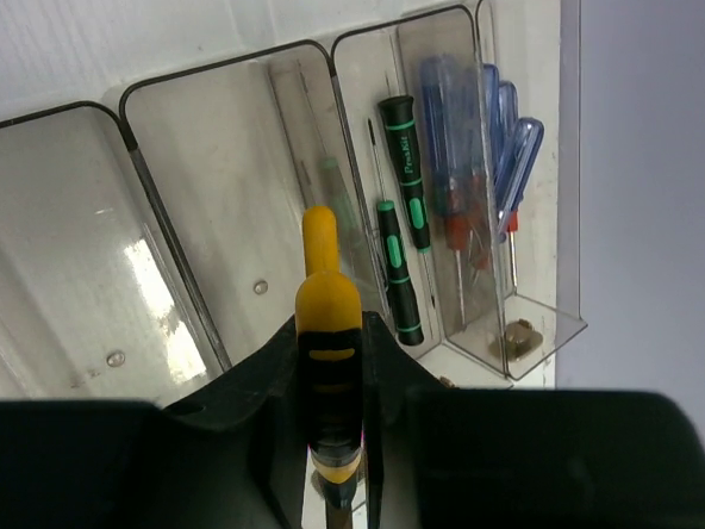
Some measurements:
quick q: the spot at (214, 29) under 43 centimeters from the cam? Yep.
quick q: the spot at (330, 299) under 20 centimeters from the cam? Yep.
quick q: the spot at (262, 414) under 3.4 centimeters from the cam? Nope.
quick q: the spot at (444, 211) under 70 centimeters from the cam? Yep.
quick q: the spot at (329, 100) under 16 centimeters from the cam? Nope.
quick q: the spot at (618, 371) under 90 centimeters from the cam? Yep.
